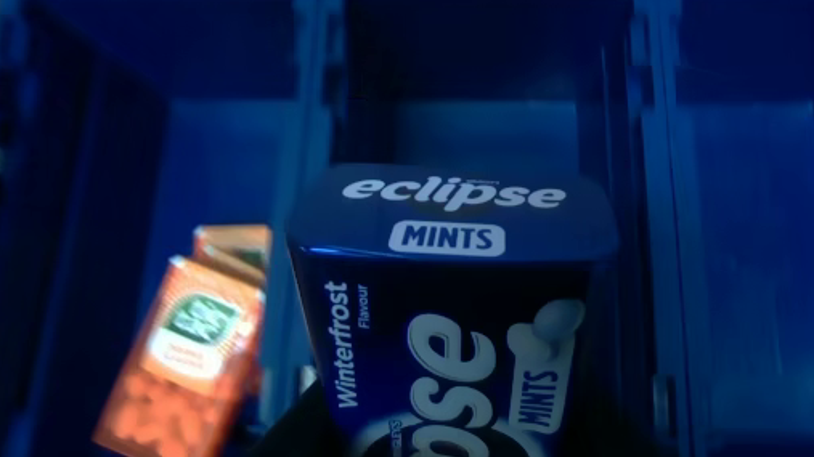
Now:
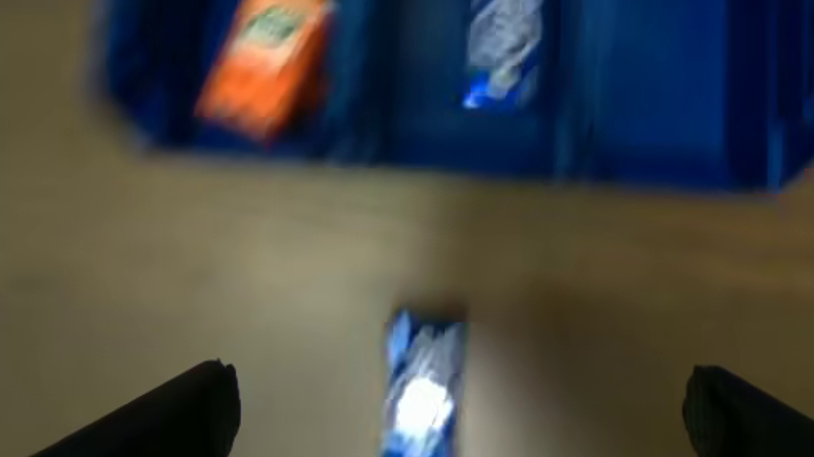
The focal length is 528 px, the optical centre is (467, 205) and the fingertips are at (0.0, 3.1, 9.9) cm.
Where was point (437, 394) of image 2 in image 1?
out of view
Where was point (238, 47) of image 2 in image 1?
[152, 353]
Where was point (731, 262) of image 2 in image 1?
out of view
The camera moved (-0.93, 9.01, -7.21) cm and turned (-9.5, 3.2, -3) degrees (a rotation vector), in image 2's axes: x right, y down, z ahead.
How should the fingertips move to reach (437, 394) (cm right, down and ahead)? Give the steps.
In image 1: out of view, so can't triangulate
Estimated depth ≈ 25.7 cm
Right of the camera = (x − centre x) × depth ÷ focal length = (437 − 467) × 25.7 ÷ 528 = -1.5 cm
Down from the camera = (y − centre y) × depth ÷ focal length = (394 − 205) × 25.7 ÷ 528 = 9.2 cm
From the fingertips = (right, down, depth) − fingertips = (-1.5, 9.2, 25.7) − (0.0, 3.1, 9.9) = (-1.5, 6.1, 15.8) cm
If I closed now, would that point be between the fingertips? no
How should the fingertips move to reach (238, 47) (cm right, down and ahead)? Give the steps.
In image 1: (152, 353)
Lens distortion: small
Corrected for the turn = (152, 353) rotated by (9.5, -3.2, 3) degrees = (116, 248)
Shift in y = 248 − 47 = 201 px
Pixels from centre = 248 − 205 = 43 px
Depth = (focal length × move down − pixels from centre × move ahead) ÷ shift = (528 × 9.01 − 43 × (-7.21)) ÷ 201 = (4757.28 − (-310.03)) ÷ 201 = 5067.31 ÷ 201 = 25.2 cm
Right of the camera = (x − centre x) × depth ÷ focal length = (238 − 467) × 25.2 ÷ 528 = -10.9 cm
Down from the camera = (y − centre y) × depth ÷ focal length = (47 − 205) × 25.2 ÷ 528 = -7.5 cm
From the fingertips = (right, down, depth) − fingertips = (-10.9, -7.5, 25.2) − (0.0, 3.1, 9.9) = (-10.9, -10.6, 15.3) cm
If I closed now, would that point be between the fingertips? no
